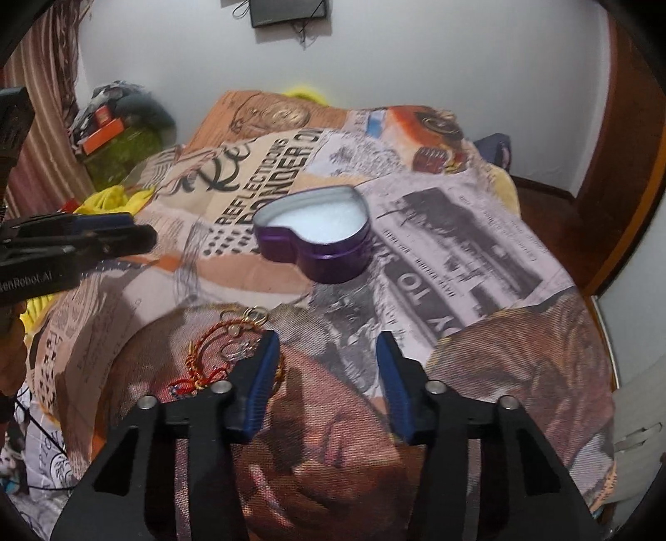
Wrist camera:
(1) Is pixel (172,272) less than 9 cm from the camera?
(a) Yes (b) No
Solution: b
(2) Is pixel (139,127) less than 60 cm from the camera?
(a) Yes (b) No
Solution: b
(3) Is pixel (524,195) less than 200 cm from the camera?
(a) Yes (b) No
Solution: a
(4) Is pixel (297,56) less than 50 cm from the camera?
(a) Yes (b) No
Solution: b
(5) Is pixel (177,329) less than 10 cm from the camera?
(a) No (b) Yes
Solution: a
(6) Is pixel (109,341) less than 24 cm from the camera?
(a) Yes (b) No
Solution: a
